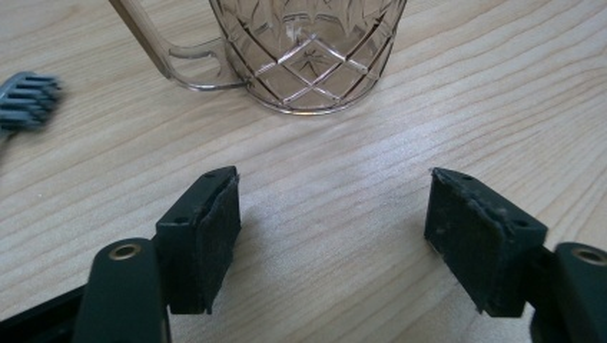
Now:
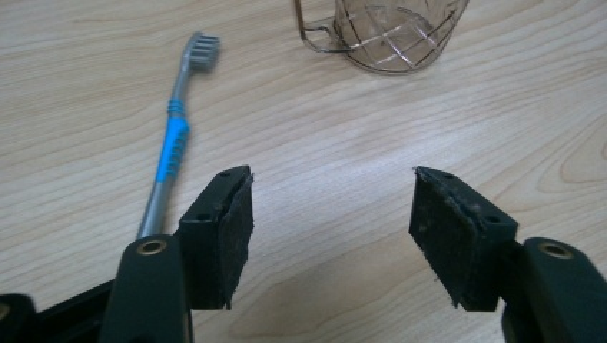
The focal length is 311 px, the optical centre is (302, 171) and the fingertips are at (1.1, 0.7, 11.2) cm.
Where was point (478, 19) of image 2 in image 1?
[432, 23]
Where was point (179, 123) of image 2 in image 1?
out of view
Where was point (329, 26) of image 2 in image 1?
[218, 50]
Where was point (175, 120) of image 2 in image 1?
out of view
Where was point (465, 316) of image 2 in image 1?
out of view
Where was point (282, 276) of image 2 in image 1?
out of view
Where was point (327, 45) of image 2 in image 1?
[212, 78]
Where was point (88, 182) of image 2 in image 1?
out of view
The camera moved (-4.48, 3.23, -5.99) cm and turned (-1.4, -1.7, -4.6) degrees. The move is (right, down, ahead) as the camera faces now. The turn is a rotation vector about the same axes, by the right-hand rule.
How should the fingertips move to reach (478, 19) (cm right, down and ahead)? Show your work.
In image 1: (432, 23)
Lens distortion: small
Corrected for the turn = (432, 23) rotated by (1.4, 1.7, 4.6) degrees = (457, 23)
Disparity in x = 457 - 478 = -21 px
Pixels from centre = 457 - 302 = 155 px
Depth = (focal length * move right - pixels from centre * move ahead) / disparity = (311 * (-4.48) - 155 * (-5.99)) / (-21) = (-1393.28 - (-928.45)) / (-21) = -464.83 / (-21) = 22.1 cm
Right of the camera: about 12.8 cm
Down from the camera: about -10.9 cm
Offset = (right, down, depth) - fingertips = (12.8, -10.9, 22.1) - (1.1, 0.7, 11.2) = (11.7, -11.6, 10.9) cm
Would closing now pinch that exact spot? no
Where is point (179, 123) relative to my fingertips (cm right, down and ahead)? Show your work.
In image 1: out of view, so can't triangulate
Depth: about 15.8 cm
Right of the camera = (x - centre x) * depth / focal length = (179 - 302) * 15.8 / 311 = -6.2 cm
Down from the camera = (y - centre y) * depth / focal length = (123 - 171) * 15.8 / 311 = -2.4 cm
Offset = (right, down, depth) - fingertips = (-6.2, -2.4, 15.8) - (1.1, 0.7, 11.2) = (-7.3, -3.1, 4.6) cm
Would closing now pinch that exact spot? no
